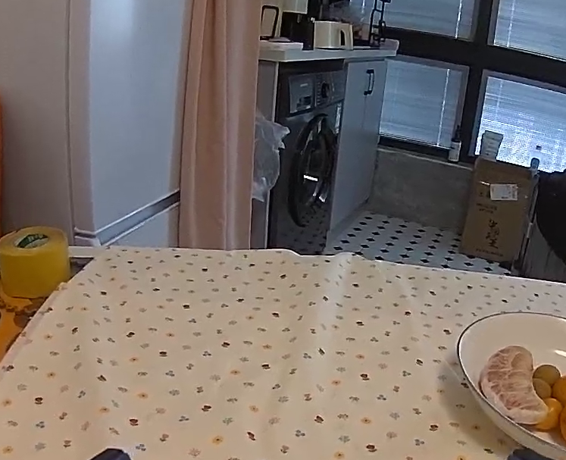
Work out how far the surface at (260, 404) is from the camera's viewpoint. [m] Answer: From the look of it, the surface at (260, 404) is 0.417m from the camera.
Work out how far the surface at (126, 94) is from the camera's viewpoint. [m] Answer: From the look of it, the surface at (126, 94) is 1.103m from the camera.
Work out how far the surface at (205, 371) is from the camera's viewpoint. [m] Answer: From the look of it, the surface at (205, 371) is 0.453m from the camera.
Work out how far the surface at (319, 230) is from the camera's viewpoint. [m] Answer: From the look of it, the surface at (319, 230) is 2.375m from the camera.
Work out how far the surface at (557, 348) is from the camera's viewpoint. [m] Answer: From the look of it, the surface at (557, 348) is 0.487m from the camera.
